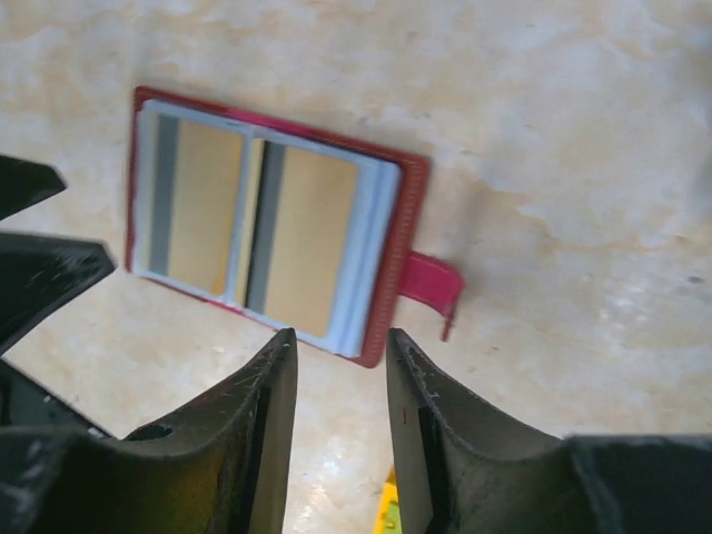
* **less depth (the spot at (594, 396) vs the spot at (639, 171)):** spot at (639, 171)
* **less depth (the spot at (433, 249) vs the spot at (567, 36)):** spot at (567, 36)
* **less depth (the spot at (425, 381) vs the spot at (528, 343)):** spot at (425, 381)
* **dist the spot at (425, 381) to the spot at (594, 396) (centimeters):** 14
